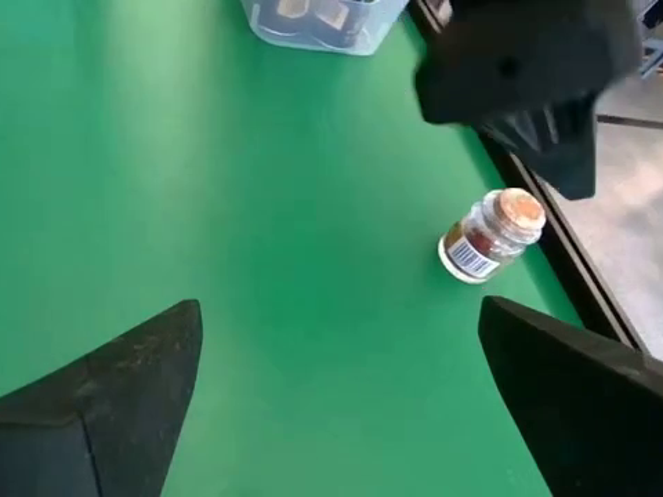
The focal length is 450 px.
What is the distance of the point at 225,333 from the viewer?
22.3 centimetres

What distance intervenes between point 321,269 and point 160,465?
0.189 m

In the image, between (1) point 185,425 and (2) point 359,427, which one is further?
(2) point 359,427

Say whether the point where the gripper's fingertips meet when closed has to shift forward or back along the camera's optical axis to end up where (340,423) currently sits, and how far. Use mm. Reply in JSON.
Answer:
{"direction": "forward", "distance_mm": 111}

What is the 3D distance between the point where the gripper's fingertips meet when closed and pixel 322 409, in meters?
0.127

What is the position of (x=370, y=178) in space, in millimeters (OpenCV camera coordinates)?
(27, -50, 327)

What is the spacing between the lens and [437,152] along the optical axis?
0.373 meters

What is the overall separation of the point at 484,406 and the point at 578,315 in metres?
0.116

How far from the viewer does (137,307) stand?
0.213 meters

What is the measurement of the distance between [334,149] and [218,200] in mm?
104

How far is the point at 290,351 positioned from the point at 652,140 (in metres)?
2.966

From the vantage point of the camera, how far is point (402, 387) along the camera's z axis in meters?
0.244

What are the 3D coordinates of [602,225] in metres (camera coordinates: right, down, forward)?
(1.099, -0.094, 1.922)

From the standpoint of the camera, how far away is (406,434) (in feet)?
0.758

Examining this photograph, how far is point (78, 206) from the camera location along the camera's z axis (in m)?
0.229

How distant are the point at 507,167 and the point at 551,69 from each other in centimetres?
25.7

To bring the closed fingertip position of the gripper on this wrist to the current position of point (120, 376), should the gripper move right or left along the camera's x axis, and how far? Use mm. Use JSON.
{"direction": "left", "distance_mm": 33}

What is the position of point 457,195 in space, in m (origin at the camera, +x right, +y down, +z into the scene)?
(0.095, -0.041, 0.352)

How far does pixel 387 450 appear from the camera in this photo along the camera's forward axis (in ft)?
0.729

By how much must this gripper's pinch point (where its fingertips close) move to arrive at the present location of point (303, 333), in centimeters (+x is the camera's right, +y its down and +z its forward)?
(-1.6, 2.7, 12.9)

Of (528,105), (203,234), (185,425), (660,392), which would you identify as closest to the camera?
(660,392)

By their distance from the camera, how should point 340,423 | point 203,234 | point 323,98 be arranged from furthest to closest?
point 323,98 → point 203,234 → point 340,423

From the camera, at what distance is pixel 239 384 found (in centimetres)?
21.2

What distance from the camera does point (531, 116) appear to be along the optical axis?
0.189m

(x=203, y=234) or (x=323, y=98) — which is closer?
(x=203, y=234)

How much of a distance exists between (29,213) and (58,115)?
0.075 meters

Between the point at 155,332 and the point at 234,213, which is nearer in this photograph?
the point at 155,332
